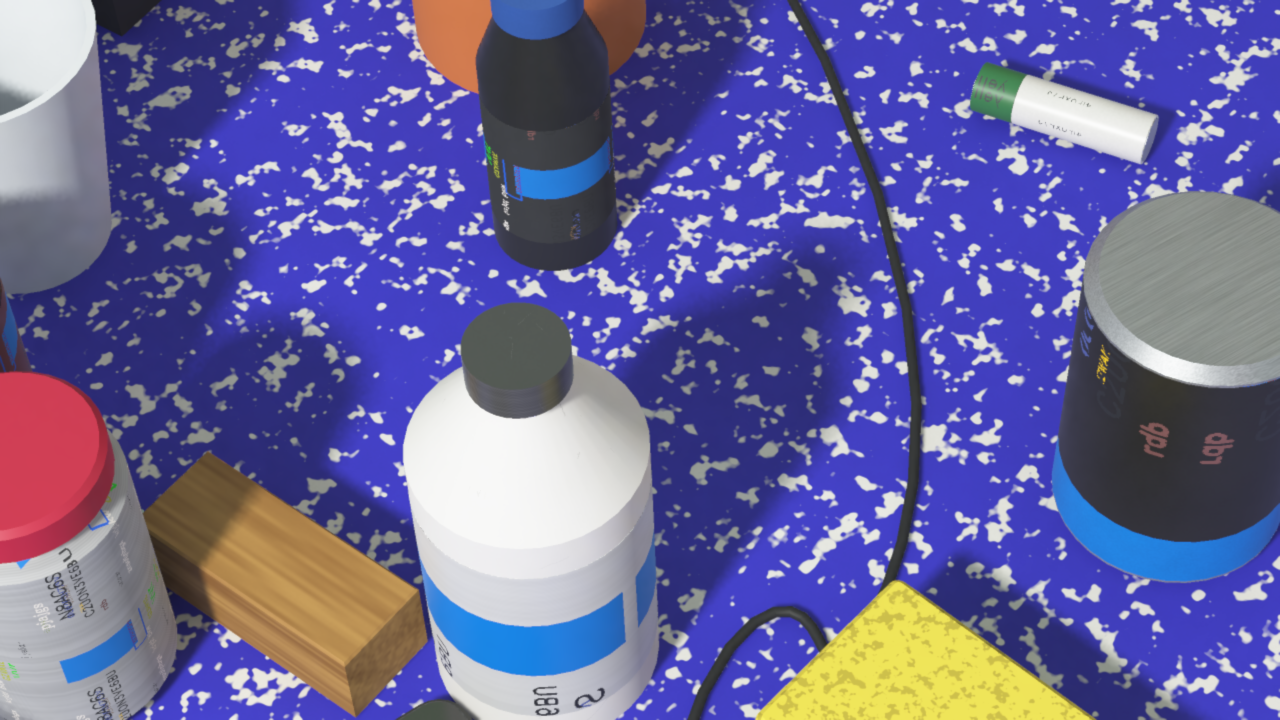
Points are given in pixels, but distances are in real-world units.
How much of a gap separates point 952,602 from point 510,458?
0.184m

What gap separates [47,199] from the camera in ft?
2.936

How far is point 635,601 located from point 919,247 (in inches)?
8.29

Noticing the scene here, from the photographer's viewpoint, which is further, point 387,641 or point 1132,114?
point 1132,114

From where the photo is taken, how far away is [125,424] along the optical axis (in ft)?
2.944

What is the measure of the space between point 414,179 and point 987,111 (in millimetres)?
207

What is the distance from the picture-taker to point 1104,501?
32.49 inches

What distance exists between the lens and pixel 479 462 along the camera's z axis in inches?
28.79

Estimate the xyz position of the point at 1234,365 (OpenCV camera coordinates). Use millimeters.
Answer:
(169, 2, 761)

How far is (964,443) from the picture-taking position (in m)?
0.882

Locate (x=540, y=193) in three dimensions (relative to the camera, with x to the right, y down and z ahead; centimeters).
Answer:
(-3.3, -5.6, 90.1)

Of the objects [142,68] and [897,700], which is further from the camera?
[142,68]

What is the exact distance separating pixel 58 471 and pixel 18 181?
0.539ft

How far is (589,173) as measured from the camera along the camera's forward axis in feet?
2.955

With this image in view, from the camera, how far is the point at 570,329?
3.008ft

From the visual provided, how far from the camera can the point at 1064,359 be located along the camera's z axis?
2.961 feet

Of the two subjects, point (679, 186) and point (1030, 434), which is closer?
point (1030, 434)
